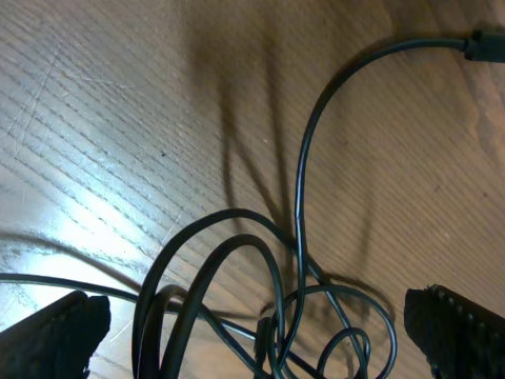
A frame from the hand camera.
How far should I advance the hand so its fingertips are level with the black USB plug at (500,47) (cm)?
13.1 cm.
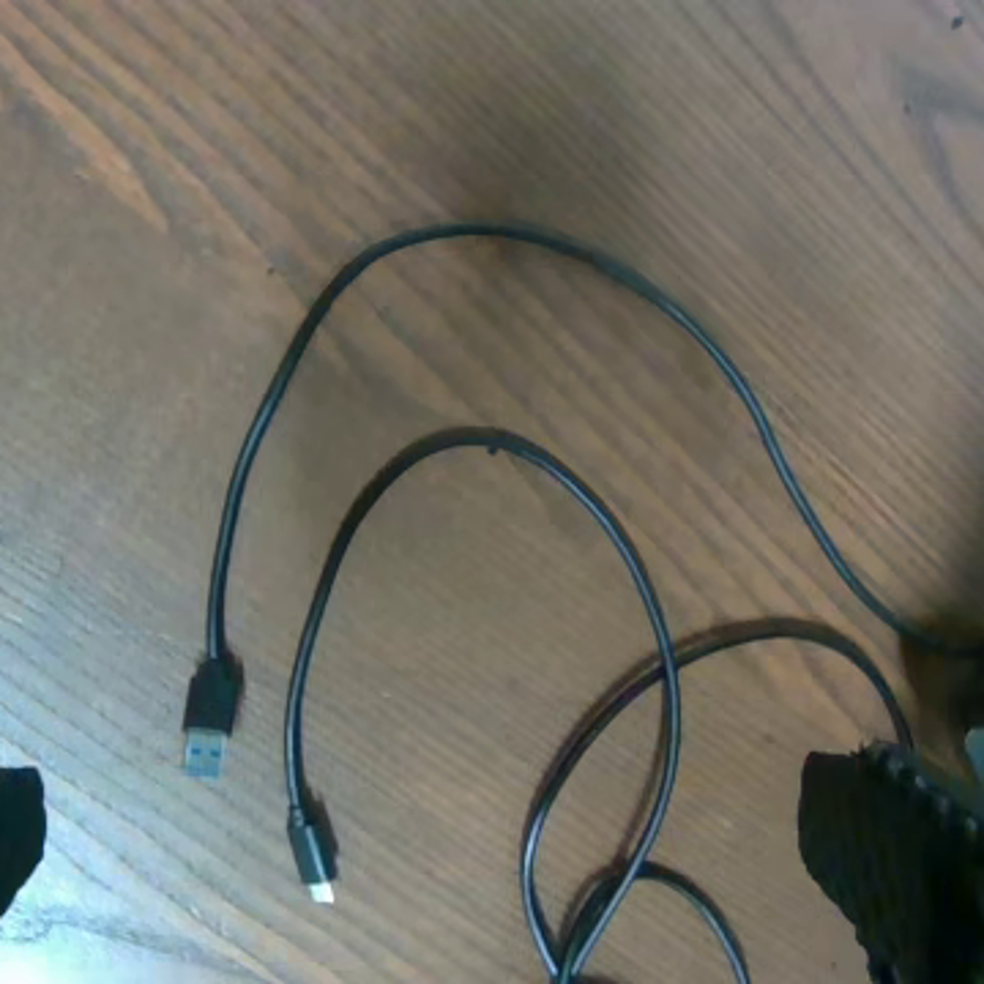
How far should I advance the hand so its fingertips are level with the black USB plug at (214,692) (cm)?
15.7 cm.
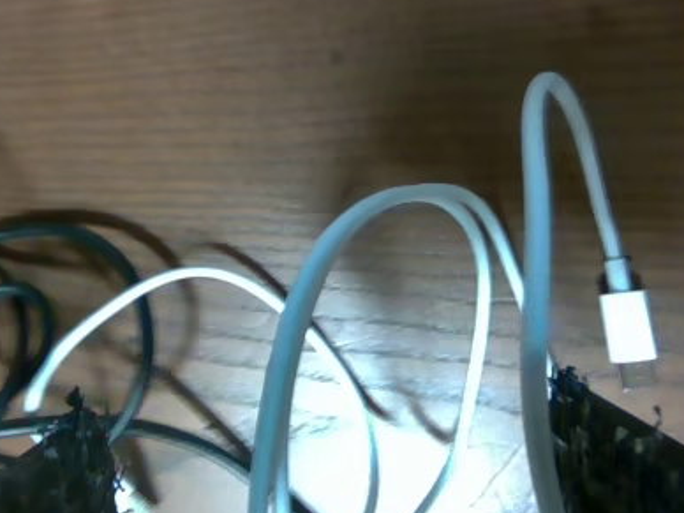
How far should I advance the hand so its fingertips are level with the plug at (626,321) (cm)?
5.0 cm.
